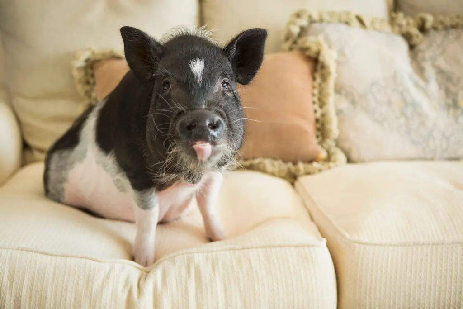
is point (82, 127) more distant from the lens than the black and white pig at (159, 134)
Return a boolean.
true
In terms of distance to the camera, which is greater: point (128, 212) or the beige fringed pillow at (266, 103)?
the beige fringed pillow at (266, 103)
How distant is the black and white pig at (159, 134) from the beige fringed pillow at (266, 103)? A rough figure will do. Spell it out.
thirty-nine centimetres
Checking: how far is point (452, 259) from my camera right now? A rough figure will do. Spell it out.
seventy centimetres
